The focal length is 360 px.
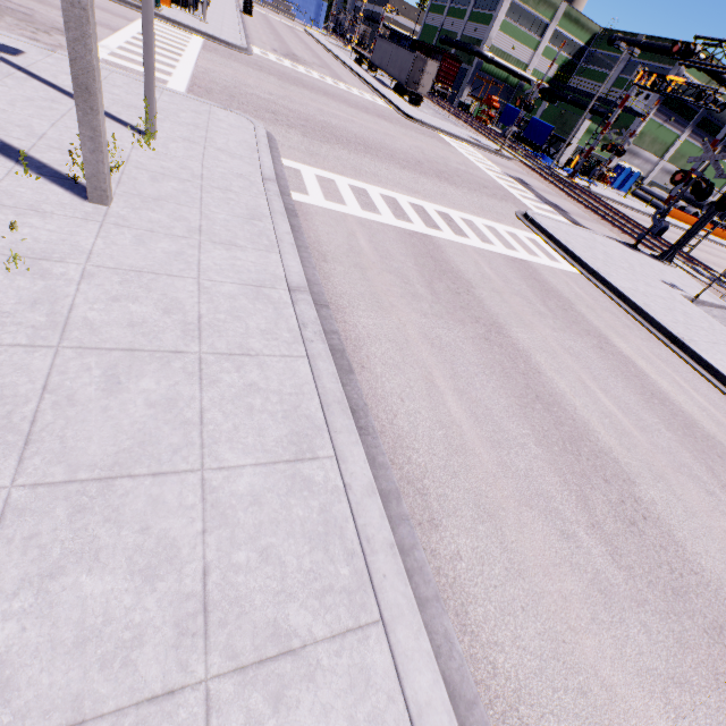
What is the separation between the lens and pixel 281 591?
2717mm

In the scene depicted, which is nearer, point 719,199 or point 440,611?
point 440,611

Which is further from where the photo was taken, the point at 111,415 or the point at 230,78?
the point at 230,78

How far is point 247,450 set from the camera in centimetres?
342

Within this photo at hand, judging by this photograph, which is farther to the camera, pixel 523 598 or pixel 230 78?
pixel 230 78

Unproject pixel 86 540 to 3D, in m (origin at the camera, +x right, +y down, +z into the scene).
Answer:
(-1.92, 1.24, 2.53)

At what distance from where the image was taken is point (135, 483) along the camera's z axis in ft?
9.48

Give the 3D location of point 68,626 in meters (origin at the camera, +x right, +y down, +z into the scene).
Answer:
(-1.79, 1.60, 2.20)

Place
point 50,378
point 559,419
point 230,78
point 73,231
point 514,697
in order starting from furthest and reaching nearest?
point 230,78, point 559,419, point 73,231, point 50,378, point 514,697

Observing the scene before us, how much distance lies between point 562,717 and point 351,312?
527 cm

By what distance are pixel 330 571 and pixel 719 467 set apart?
25.9 ft

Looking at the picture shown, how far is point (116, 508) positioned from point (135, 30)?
22360mm

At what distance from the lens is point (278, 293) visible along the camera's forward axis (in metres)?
5.38

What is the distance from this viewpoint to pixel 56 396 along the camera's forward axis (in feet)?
10.4

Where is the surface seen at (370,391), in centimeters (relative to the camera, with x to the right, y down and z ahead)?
(10, 40, 496)

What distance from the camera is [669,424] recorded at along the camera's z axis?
729 centimetres

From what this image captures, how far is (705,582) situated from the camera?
4.61 meters

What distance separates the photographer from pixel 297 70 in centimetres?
2488

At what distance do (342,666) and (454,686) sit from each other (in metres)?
1.01

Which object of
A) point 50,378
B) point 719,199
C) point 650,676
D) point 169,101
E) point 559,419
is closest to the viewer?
point 50,378

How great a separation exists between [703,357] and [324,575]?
1241 centimetres

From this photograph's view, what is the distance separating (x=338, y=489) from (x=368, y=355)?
2.44m

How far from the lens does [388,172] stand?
1376cm
